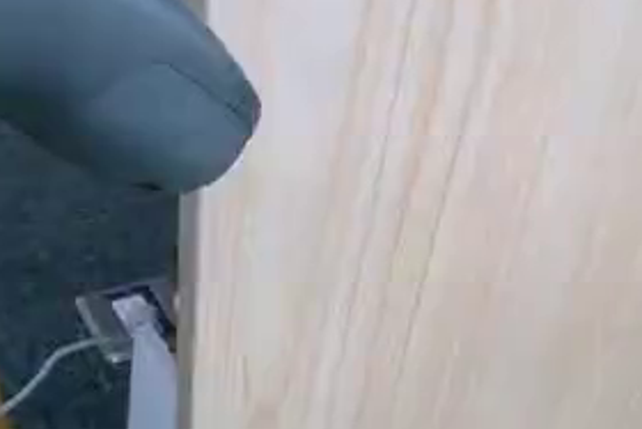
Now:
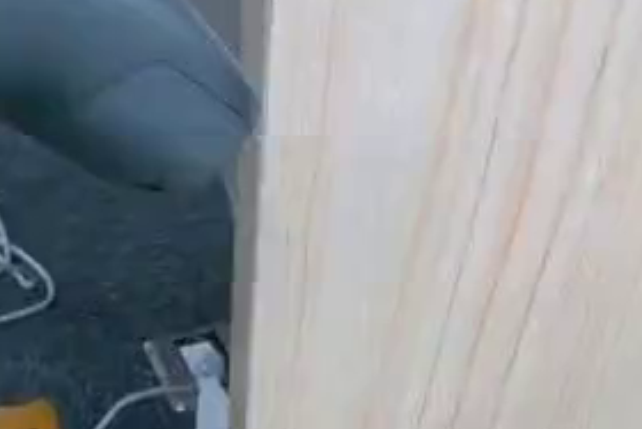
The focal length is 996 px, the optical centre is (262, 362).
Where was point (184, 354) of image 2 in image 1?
[116, 308]
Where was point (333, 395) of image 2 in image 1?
[273, 284]
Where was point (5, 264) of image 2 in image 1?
out of view
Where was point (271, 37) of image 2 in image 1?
out of view
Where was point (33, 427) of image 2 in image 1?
out of view
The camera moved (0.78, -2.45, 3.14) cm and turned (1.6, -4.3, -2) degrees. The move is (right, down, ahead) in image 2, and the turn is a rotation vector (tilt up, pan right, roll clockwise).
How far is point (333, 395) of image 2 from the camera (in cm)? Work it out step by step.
Match in image 1: (273, 284)
Lens distortion: small
With the camera's turn undone = (273, 284) rotated by (-1.6, 4.3, 2) degrees = (350, 313)
Shift in y = 313 − 395 = -82 px
Pixels from centre = 313 − 362 = -49 px
Depth = (focal length × move down − pixels from centre × move ahead) ÷ shift = (996 × (-2.45) − (-49) × 3.14) ÷ (-82) = (-2440.2 − (-153.86)) ÷ (-82) = -2286.34 ÷ (-82) = 27.9 cm
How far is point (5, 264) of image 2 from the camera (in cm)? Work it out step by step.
Match in image 1: out of view, so can't triangulate
Estimated depth ≈ 111.9 cm
